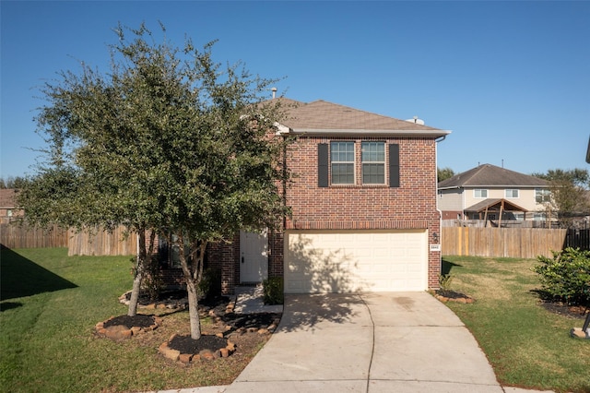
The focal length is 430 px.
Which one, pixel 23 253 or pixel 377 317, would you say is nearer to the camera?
pixel 377 317

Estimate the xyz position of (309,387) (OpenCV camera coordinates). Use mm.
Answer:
(225, 3002, 6777)

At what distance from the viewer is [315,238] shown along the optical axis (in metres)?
14.1

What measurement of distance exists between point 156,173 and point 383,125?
9525 millimetres

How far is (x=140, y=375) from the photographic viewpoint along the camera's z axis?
715 cm

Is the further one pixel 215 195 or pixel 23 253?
pixel 23 253

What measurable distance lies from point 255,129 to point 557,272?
9.94m

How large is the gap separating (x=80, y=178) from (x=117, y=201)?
11.0ft

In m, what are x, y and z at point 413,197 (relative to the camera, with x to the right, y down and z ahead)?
(3.88, 0.05, 14.09)

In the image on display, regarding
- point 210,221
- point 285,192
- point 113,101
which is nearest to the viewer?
point 210,221

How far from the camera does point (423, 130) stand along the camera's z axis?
13906 mm

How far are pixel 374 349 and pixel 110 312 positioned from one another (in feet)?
23.1

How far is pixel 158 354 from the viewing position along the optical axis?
8.13m

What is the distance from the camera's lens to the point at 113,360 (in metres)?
7.88

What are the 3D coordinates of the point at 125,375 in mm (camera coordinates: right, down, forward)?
(-2814, 2982, 7148)

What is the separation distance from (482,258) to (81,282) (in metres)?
19.7

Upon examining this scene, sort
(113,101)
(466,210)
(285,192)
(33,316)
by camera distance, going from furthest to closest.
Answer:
(466,210)
(285,192)
(33,316)
(113,101)

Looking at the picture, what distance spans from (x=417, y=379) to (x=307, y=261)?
7168 mm

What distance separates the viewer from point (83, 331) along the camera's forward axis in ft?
31.4

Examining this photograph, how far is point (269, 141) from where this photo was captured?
8523 mm

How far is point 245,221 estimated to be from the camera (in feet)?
26.8

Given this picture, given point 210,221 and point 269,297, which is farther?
point 269,297

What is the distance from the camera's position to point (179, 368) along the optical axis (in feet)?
24.6
